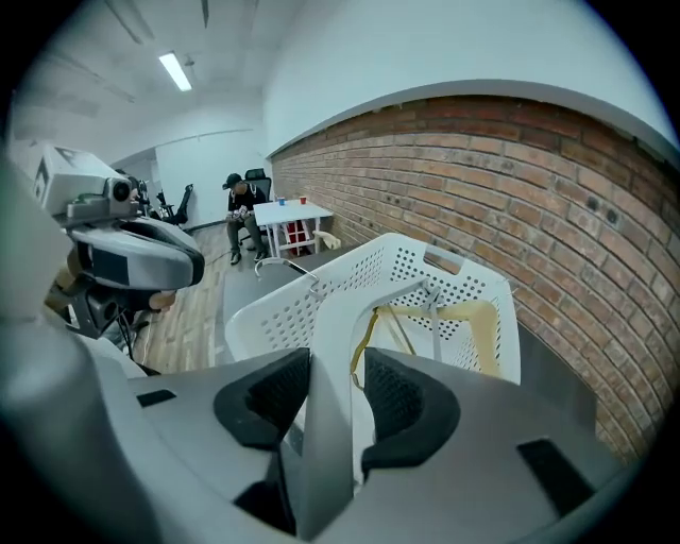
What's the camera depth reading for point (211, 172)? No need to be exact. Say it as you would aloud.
two hundred sixty-eight centimetres

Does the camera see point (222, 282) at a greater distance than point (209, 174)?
no

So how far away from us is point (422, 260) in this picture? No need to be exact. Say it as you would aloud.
thirty-two centimetres

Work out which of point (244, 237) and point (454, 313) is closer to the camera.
point (454, 313)

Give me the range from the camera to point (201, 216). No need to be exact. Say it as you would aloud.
two hundred ninety-seven centimetres

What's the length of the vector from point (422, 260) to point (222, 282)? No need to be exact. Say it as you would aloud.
two hundred three centimetres

